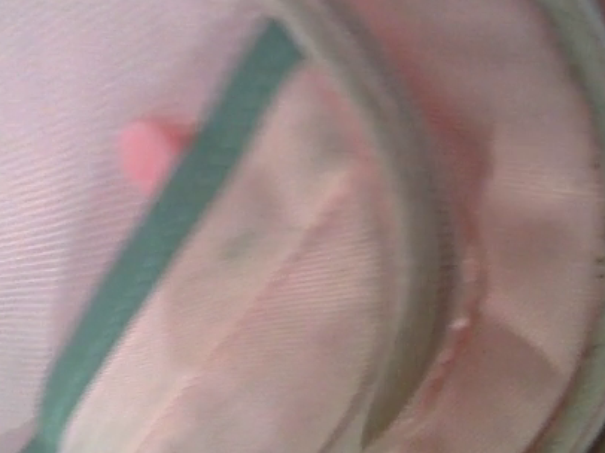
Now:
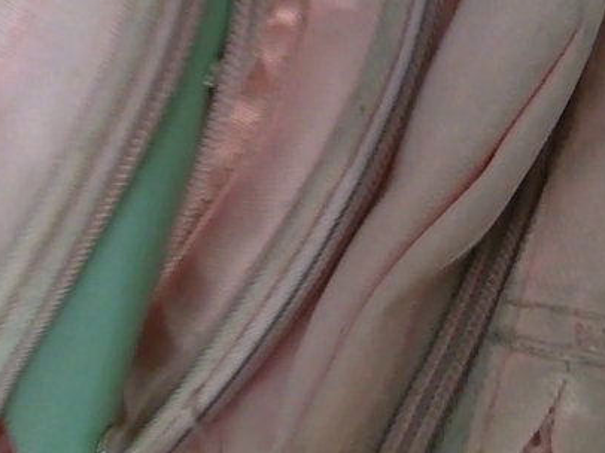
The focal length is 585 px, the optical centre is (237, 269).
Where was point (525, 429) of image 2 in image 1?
out of view
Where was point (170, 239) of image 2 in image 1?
out of view
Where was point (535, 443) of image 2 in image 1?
out of view
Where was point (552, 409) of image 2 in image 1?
out of view
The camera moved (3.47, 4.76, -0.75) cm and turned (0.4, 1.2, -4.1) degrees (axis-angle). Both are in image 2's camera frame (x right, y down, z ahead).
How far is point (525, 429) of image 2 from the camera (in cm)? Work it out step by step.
In image 1: out of view, so can't triangulate
Depth ≈ 9.1 cm
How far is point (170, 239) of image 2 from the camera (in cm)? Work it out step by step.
In image 1: out of view, so can't triangulate
Depth ≈ 10.9 cm
